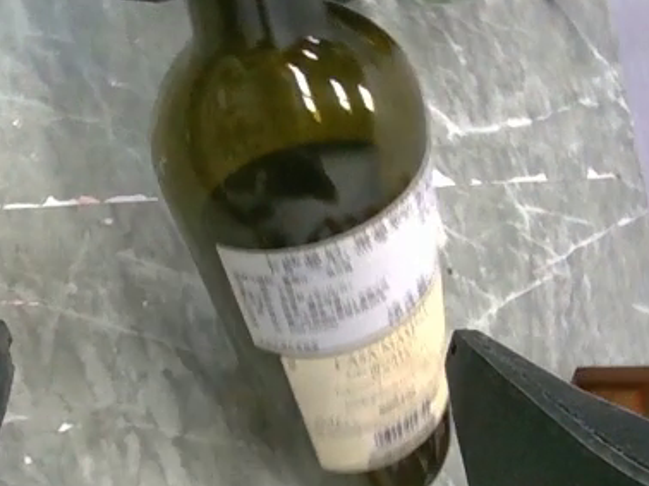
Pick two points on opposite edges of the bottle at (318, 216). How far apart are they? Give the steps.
Actual size ~ 6.8 cm
Opposite edges: (200, 273), (430, 164)
Apparent size = sqrt((430 - 200)**2 + (273 - 164)**2) = 255 px
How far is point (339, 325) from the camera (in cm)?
20.1
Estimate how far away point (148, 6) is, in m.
0.33
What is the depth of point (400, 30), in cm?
44.2
